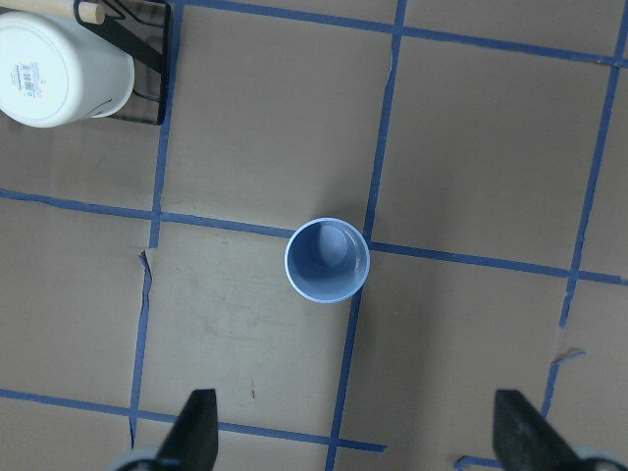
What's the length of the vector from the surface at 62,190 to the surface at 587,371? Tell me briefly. 64.3 centimetres
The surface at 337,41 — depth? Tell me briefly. Estimated at 50.0 centimetres.
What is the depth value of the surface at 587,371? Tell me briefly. 53.2 centimetres.
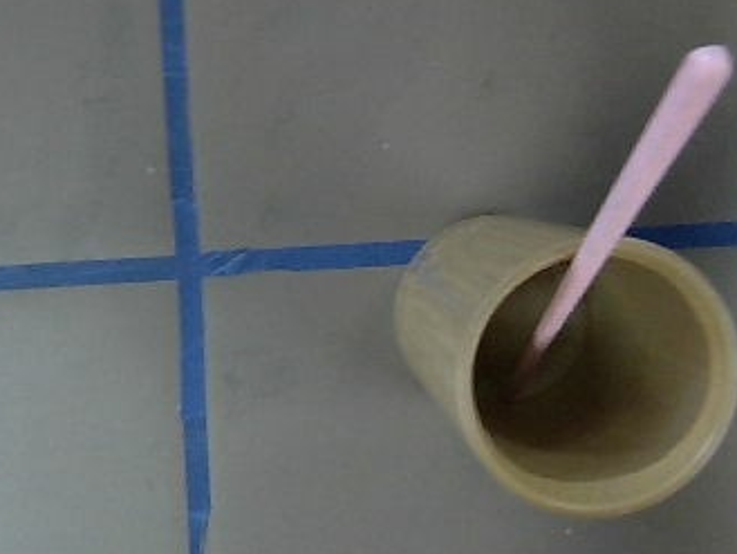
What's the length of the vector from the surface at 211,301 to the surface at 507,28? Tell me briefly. 16.2 centimetres
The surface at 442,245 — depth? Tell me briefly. Estimated at 39.9 centimetres.
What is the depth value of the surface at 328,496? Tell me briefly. 43.6 centimetres.
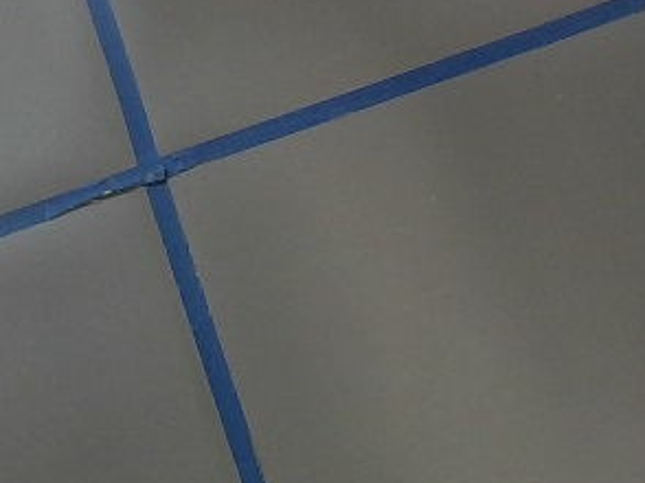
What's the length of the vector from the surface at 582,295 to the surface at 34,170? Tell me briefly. 24.6 centimetres
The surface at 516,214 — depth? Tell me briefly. Estimated at 44.7 centimetres.
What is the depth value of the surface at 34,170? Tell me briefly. 45.8 centimetres.
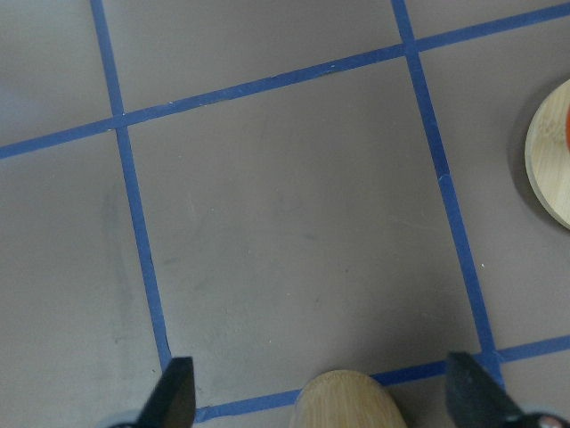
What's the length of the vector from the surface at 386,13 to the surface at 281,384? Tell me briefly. 29.5 centimetres
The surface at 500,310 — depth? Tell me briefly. Estimated at 30.2 centimetres.
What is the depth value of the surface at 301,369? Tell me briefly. 31.2 centimetres.
